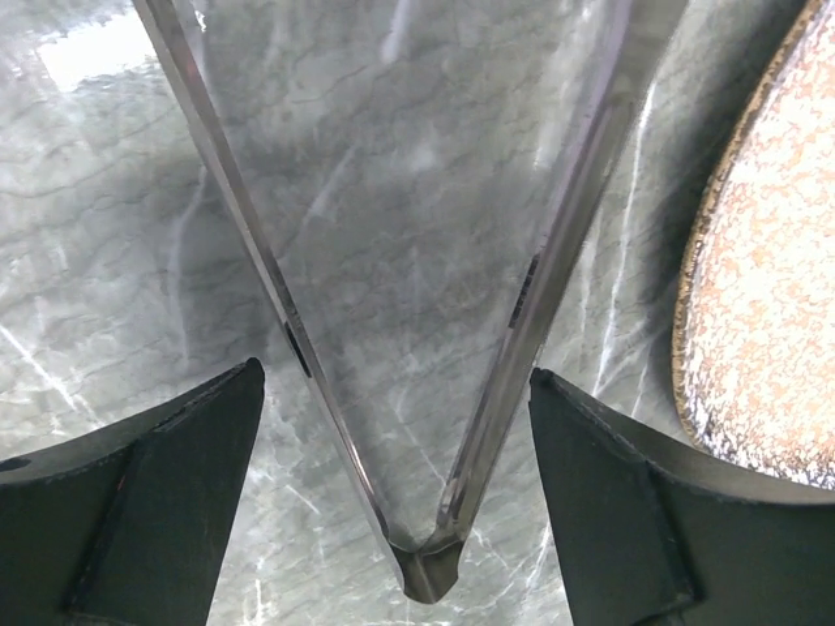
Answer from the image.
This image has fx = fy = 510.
Measured at the fingertips, my distance to the speckled plate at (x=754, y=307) is 13.7 cm.
